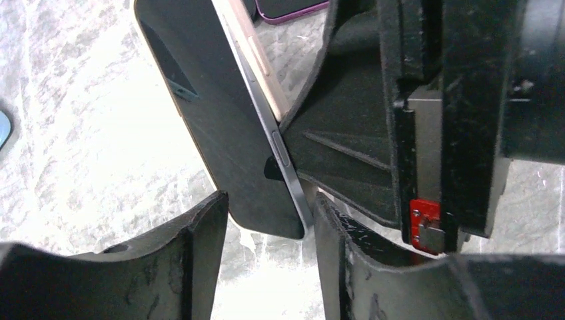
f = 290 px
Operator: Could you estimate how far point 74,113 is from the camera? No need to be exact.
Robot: 24 centimetres
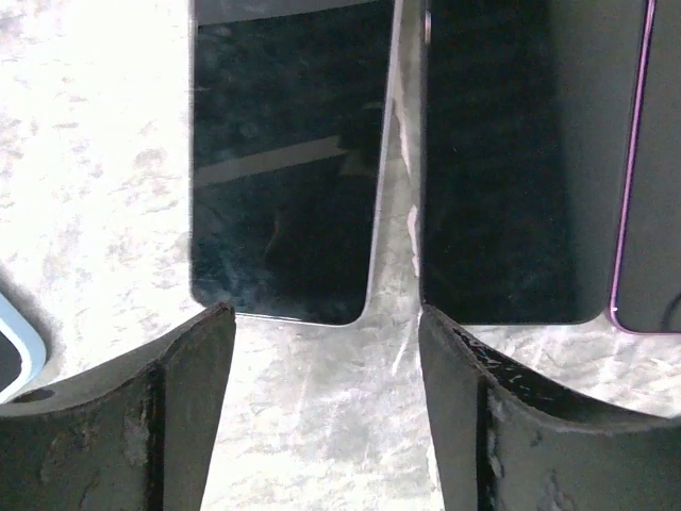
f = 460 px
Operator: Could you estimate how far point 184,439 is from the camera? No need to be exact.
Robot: 10 centimetres
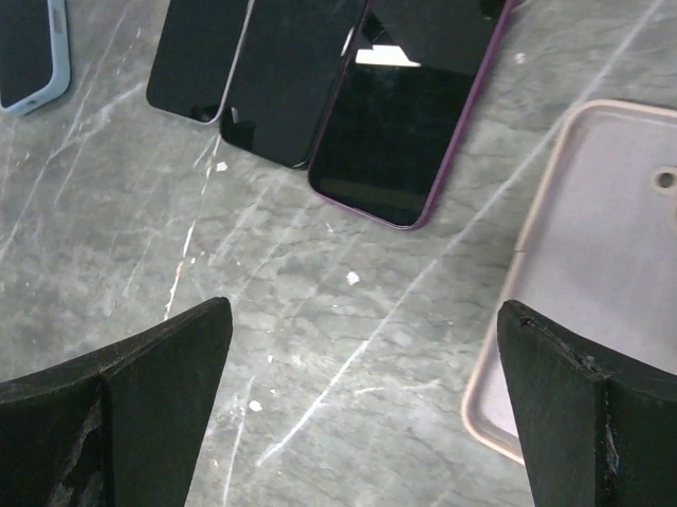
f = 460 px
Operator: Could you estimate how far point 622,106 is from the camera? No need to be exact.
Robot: 18 centimetres
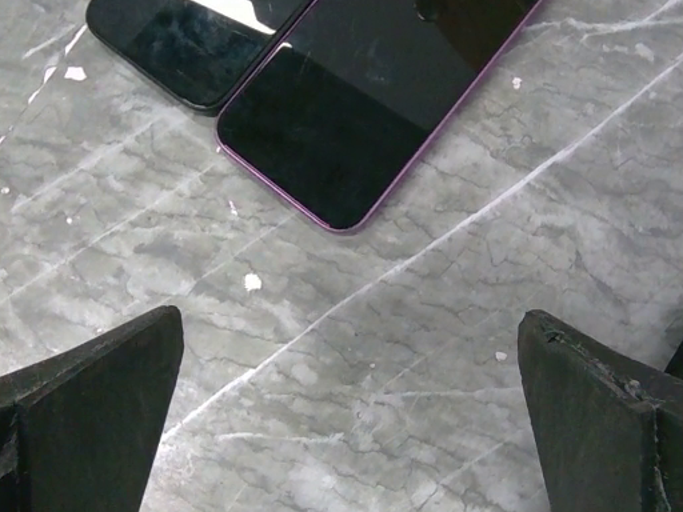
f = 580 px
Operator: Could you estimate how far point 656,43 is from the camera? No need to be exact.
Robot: 23 centimetres
